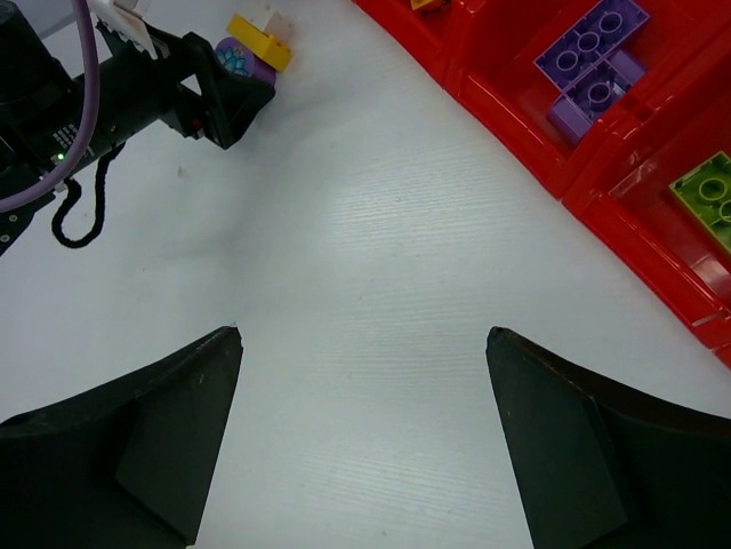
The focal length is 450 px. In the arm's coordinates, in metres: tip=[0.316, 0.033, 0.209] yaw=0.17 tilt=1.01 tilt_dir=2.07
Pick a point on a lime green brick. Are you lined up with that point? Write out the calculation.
Lime green brick: pixel (704, 189)
Spot straight below the gripper: (498, 318)
Gap right in the picture ≈ 0.125 m
Gap up in the picture ≈ 0.076 m
Picture right, in the arm's axes = (cos(yaw), sin(yaw)) = (cos(0.17), sin(0.17)) = (0.986, 0.169)
Picture up, in the arm's axes = (-sin(yaw), cos(yaw)) = (-0.169, 0.986)
Move = gap right · picture right + gap up · picture up = 0.125 · (0.986, 0.169) + 0.076 · (-0.169, 0.986) = (0.110, 0.096) m
Target = tip + move = (0.316, 0.033) + (0.110, 0.096) = (0.426, 0.129) m
Length of the move = √(0.110² + 0.096²) = 0.146 m
Lined up (within 0.02 m)? 0.146 ≥ 0.02, so no
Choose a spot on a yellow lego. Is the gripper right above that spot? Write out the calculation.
Yellow lego: pixel (265, 46)
Spot straight below the gripper: (498, 318)
Gap right in the picture ≈ -0.195 m
Gap up in the picture ≈ 0.252 m
Picture right, in the arm's axes = (cos(yaw), sin(yaw)) = (cos(0.17), sin(0.17)) = (0.986, 0.169)
Picture up, in the arm's axes = (-sin(yaw), cos(yaw)) = (-0.169, 0.986)
Move = gap right · picture right + gap up · picture up = -0.195 · (0.986, 0.169) + 0.252 · (-0.169, 0.986) = (-0.235, 0.216) m
Target = tip + move = (0.316, 0.033) + (-0.235, 0.216) = (0.081, 0.249) m
Length of the move = √((-0.235)² + 0.216²) = 0.319 m
Lined up (within 0.02 m)? 0.319 ≥ 0.02, so no
